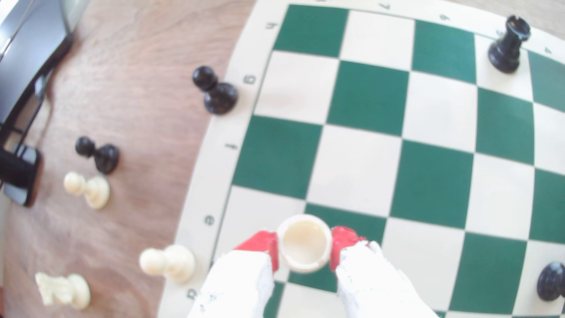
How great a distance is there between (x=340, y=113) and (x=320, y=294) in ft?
0.277

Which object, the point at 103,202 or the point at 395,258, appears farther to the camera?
the point at 103,202

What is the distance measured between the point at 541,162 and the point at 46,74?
1.186ft

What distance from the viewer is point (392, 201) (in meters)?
0.155

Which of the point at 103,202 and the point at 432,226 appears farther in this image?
the point at 103,202

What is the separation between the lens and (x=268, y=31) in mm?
194

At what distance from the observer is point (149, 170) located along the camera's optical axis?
0.182 meters

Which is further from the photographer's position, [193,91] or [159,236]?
[193,91]

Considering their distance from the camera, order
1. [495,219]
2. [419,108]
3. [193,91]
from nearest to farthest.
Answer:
[495,219] → [419,108] → [193,91]

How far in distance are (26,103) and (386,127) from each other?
0.972 ft

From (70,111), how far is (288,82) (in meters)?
0.162

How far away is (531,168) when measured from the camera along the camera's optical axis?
14.6 centimetres

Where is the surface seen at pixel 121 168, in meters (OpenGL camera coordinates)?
(-0.100, -0.001, -0.186)

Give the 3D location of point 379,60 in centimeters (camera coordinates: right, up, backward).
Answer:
(4.2, 5.5, -17.6)

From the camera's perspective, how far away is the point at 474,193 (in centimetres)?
14.9

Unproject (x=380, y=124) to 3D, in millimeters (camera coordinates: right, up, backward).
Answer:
(39, 20, -166)

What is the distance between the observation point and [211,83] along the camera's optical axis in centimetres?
16.1

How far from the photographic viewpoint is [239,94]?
184mm

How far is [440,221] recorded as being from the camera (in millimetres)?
149

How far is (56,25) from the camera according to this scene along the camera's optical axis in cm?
23.3

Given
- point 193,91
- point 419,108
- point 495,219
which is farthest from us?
point 193,91

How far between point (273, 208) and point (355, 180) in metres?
0.039

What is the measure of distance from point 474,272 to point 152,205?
0.162 m
